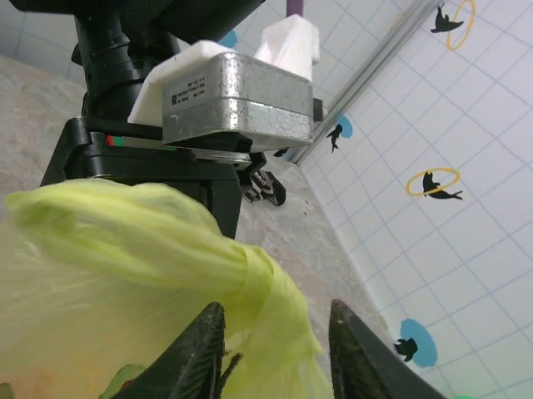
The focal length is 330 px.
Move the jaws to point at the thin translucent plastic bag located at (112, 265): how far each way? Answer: Jog 0.053m left and 0.008m up.
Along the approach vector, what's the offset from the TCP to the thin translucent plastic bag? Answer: About 0.014m.
